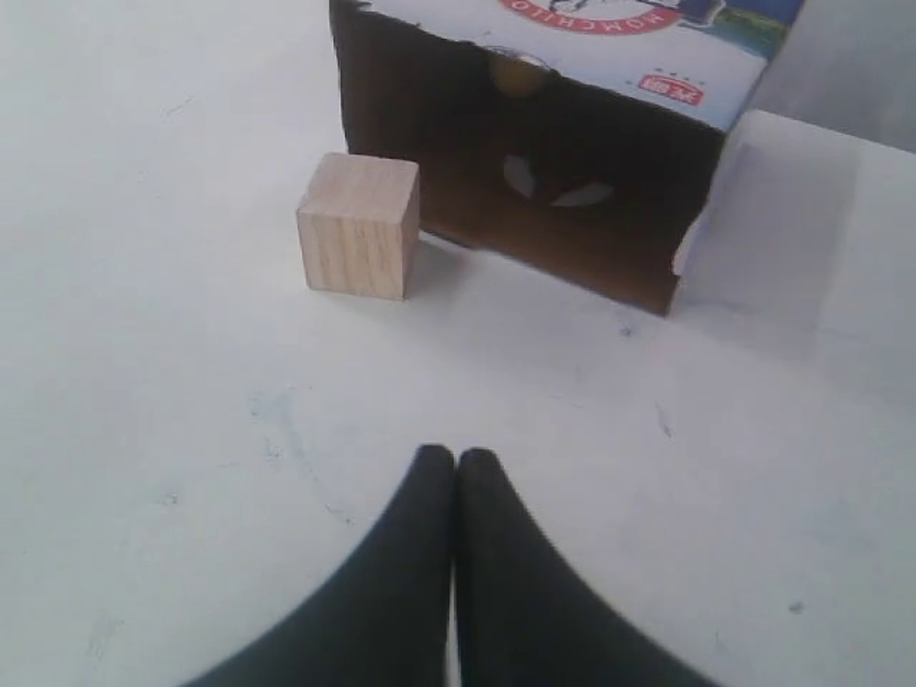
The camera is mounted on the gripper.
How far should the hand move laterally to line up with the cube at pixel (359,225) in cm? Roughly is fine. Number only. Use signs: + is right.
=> -5
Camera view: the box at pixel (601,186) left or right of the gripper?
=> right
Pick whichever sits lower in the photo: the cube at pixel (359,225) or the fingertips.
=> The fingertips
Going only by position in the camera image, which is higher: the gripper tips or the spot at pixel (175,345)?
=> The spot at pixel (175,345)
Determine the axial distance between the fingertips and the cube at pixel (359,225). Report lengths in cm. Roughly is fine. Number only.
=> 28
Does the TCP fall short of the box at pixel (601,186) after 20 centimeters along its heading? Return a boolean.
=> True
